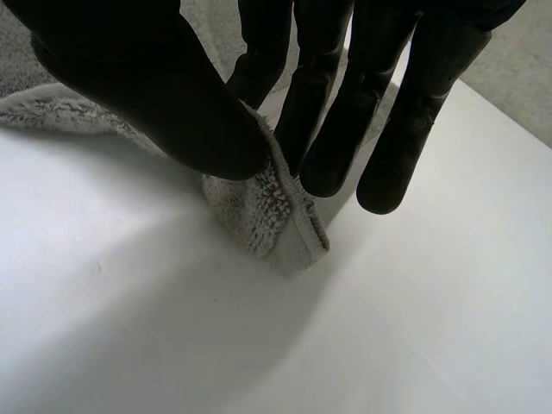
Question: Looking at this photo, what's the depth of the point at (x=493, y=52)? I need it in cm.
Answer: Roughly 54.7 cm from the viewpoint.

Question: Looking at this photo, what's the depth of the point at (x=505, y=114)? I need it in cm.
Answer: Roughly 56.5 cm from the viewpoint.

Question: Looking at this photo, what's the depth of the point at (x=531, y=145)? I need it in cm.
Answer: Roughly 51.6 cm from the viewpoint.

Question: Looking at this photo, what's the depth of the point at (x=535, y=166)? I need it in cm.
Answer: Roughly 46.6 cm from the viewpoint.

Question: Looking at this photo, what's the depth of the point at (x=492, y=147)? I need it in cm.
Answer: Roughly 44.6 cm from the viewpoint.

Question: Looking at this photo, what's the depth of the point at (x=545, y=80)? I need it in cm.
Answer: Roughly 51.9 cm from the viewpoint.

